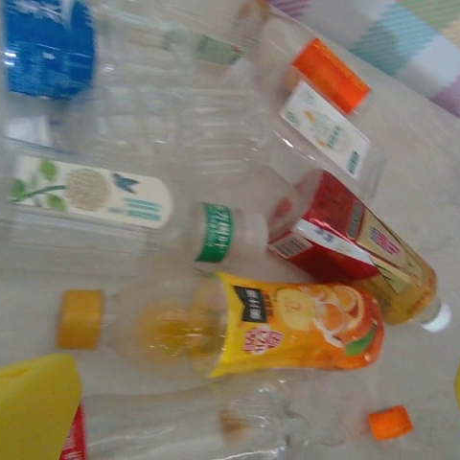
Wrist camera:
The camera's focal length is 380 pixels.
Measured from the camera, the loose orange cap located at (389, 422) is 299 mm away.
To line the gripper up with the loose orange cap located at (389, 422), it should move 100 mm to the right and 197 mm down.
